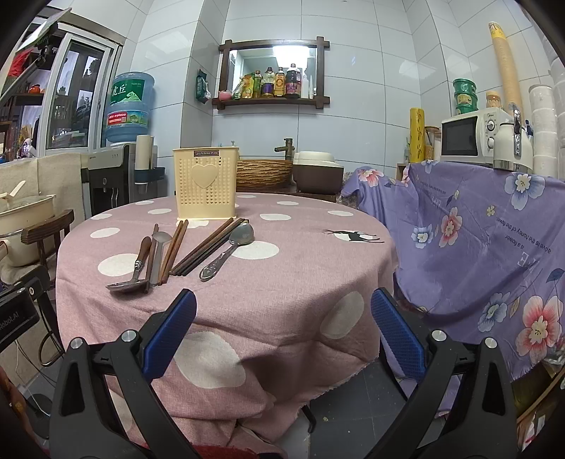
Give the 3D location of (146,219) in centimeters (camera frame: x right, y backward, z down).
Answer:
(-31.5, -43.1, -1.9)

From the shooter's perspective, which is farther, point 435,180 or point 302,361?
point 435,180

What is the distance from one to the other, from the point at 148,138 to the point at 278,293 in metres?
0.973

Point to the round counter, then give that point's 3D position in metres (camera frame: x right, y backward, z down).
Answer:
(311, 282), at (0.029, -0.218, 0.056)

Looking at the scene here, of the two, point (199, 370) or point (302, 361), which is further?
point (302, 361)

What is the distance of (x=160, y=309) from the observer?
155 mm

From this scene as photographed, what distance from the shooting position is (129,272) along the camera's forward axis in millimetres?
205

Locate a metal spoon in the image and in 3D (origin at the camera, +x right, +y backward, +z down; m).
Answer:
[161, 254], at (-0.161, -0.254, 0.035)

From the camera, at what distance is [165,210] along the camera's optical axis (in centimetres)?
53.1

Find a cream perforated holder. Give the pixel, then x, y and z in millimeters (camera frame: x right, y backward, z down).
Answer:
(205, 187), at (-160, -422, -84)

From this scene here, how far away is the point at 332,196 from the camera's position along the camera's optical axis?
93.1 cm

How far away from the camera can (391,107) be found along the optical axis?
1.180 metres

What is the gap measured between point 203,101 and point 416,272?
1417 millimetres

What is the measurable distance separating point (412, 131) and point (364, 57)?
65.4cm

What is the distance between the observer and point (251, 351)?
0.512 ft

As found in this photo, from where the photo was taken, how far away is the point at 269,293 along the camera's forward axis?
0.642 ft

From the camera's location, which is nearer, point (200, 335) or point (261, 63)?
point (200, 335)

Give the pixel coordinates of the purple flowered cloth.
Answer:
[477, 247]

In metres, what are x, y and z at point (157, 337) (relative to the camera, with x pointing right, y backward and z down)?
(-0.047, -0.064, 0.041)

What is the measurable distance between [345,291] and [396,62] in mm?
1698

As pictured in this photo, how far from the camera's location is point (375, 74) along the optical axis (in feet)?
3.676

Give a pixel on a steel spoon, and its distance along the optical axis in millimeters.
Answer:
(230, 252), 280 millimeters

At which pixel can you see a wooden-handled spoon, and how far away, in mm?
(142, 252), 241 mm
